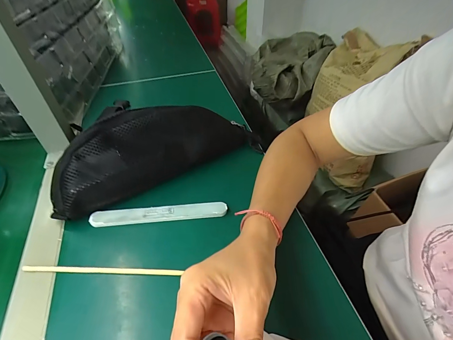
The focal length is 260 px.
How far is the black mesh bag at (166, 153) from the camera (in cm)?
36.2
